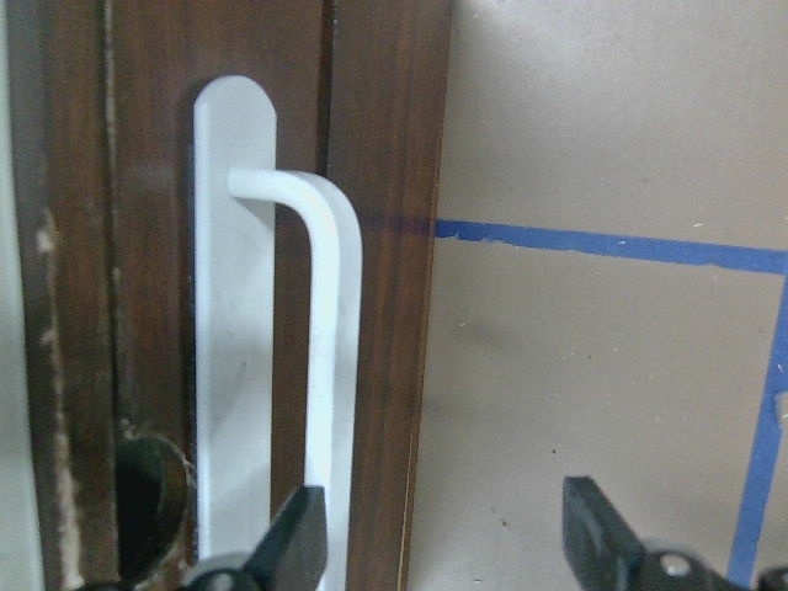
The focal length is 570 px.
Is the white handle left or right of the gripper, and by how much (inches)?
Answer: 1.9 in to the left.
